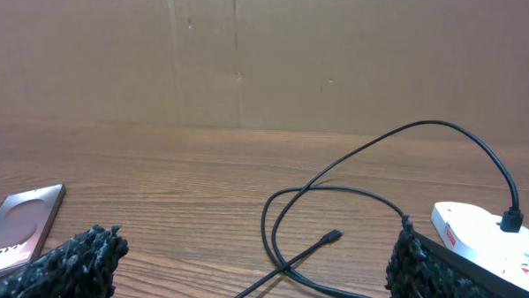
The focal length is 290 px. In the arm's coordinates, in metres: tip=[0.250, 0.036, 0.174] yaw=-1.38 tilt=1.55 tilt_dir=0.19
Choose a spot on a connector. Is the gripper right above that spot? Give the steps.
Connector: pixel (511, 221)
Where the gripper would land: below the picture
Gap right in the picture ≈ 0.233 m
Gap up in the picture ≈ 0.133 m
Picture right, in the arm's axes = (cos(yaw), sin(yaw)) = (cos(-1.38), sin(-1.38)) = (0.190, -0.982)
Picture up, in the arm's axes = (-sin(yaw), cos(yaw)) = (0.982, 0.190)
Move = gap right × picture right + gap up × picture up = 0.233 × (0.190, -0.982) + 0.133 × (0.982, 0.190) = (0.175, -0.204) m
Target = tip + move = (0.250, 0.036) + (0.175, -0.204) = (0.425, -0.168) m
Length of the move = √(0.175² + (-0.204)²) = 0.269 m
Lined up (within 0.02 m)? 0.269 ≥ 0.02, so no
